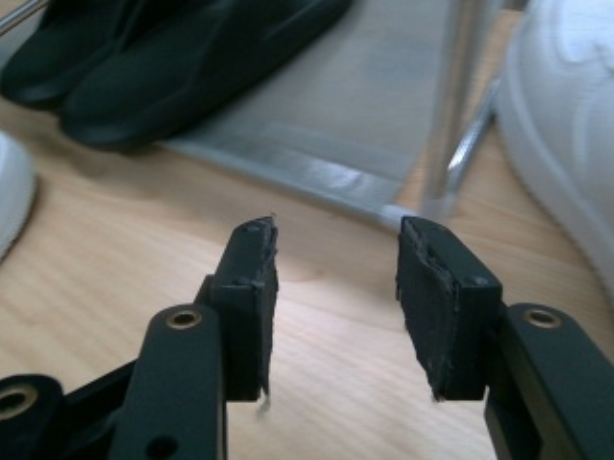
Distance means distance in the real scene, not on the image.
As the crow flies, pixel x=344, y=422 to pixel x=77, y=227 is 191 mm.
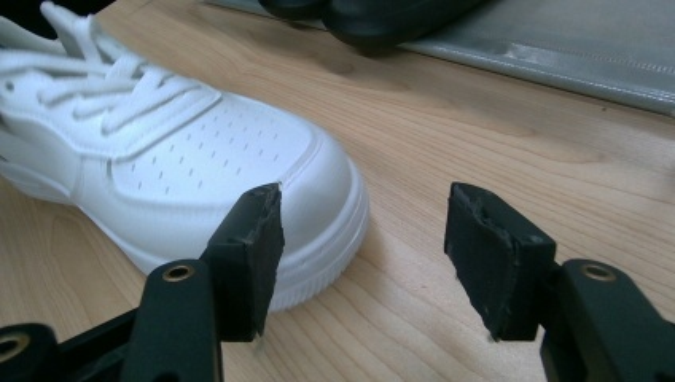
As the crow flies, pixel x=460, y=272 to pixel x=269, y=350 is 105 mm.
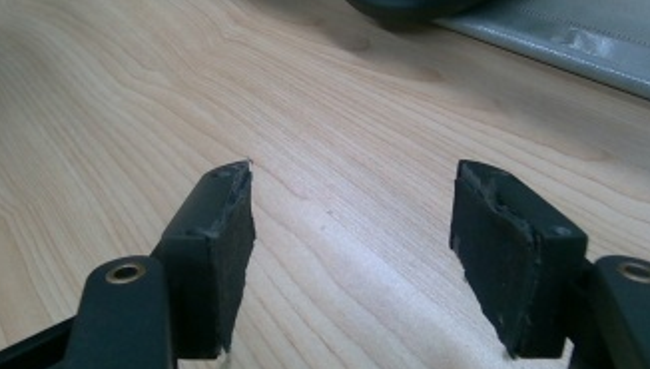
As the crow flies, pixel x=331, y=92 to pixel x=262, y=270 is 104 mm.
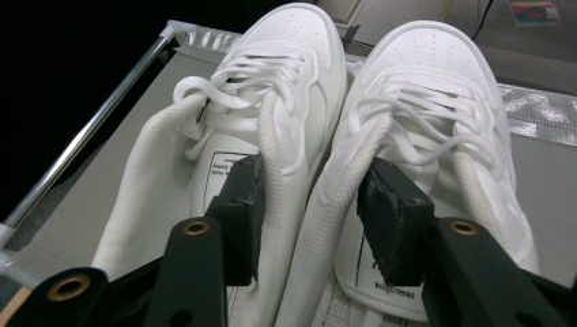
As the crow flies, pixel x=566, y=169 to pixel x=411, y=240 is 201 mm.
